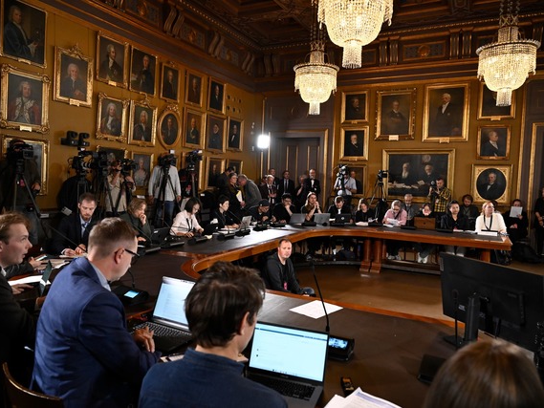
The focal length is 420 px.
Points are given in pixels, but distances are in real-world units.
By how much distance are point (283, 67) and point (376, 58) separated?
2.50m

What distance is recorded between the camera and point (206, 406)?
3.63 ft

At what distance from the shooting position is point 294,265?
7324 millimetres

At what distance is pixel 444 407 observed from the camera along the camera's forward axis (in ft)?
2.42

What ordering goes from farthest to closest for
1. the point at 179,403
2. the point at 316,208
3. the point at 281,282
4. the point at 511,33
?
the point at 316,208 > the point at 511,33 > the point at 281,282 > the point at 179,403

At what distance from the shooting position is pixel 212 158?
9.97 meters

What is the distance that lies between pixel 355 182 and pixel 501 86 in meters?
4.53

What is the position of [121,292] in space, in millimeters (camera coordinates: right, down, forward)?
(-980, 580, 2717)

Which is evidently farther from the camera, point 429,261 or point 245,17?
point 245,17

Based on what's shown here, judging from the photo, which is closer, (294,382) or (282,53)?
(294,382)

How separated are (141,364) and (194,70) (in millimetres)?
8567

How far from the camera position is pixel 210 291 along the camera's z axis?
127 centimetres

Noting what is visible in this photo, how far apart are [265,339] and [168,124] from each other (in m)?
7.45

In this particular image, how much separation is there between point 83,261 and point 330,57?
33.3ft

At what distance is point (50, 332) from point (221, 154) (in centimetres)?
884

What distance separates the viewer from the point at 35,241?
5238 millimetres

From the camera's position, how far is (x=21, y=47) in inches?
231

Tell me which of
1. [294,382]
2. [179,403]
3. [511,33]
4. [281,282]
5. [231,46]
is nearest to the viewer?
[179,403]

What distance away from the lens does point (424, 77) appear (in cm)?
1001

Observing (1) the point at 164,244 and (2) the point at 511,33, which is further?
(2) the point at 511,33

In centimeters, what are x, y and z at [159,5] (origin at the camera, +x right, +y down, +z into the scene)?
(-224, -396, 829)

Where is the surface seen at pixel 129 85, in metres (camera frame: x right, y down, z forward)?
(-2.63, -2.19, 7.69)

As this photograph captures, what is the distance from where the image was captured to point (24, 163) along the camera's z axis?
5552 millimetres
